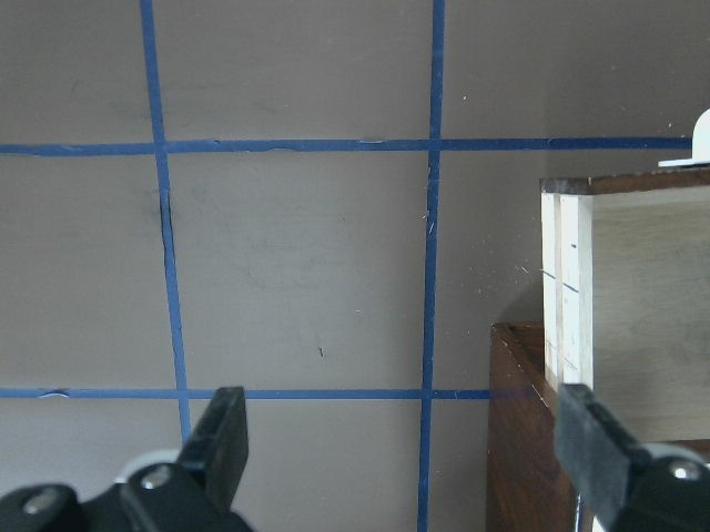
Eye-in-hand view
(1) distance camera the dark brown cabinet near 516,444
Roughly is fine.
Solution: Looks like 41 cm.
(2) I want to know how far the drawer near 621,311 is from the camera. Roughly is fine.
Solution: 35 cm.
(3) What's the straight distance from the drawer near 621,311 over to the dark brown cabinet near 516,444? Roughly is fine.
Solution: Roughly 14 cm in a straight line.
(4) Quick one: depth of the surface at 21,177? Roughly is fine.
Solution: It's roughly 46 cm from the lens.
(5) How far is the surface at 465,27 from me, looking through this camera? Roughly is fine.
Solution: 42 cm.
(6) Compare the depth of the surface at 599,200 and the surface at 444,355. Which is farther?
Solution: The surface at 444,355.
